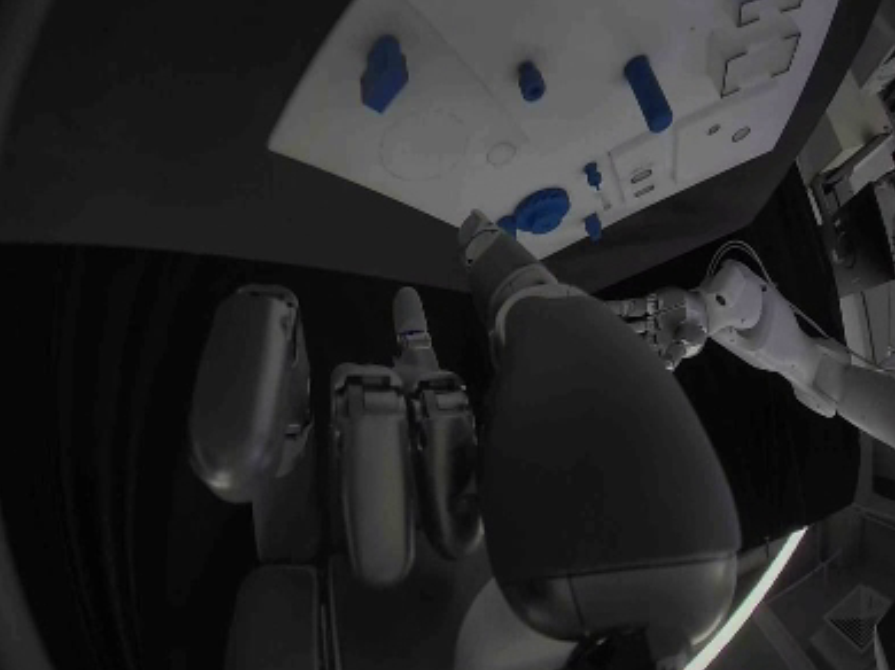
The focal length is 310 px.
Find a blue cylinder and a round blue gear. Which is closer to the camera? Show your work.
Blue cylinder: at (655, 108), depth ~ 14.1 cm
Round blue gear: at (540, 212), depth ~ 30.6 cm
Compare the depths: 14.1 < 30.6
Answer: blue cylinder
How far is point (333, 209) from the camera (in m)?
0.236
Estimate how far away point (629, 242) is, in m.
0.523
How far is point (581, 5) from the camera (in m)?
0.112
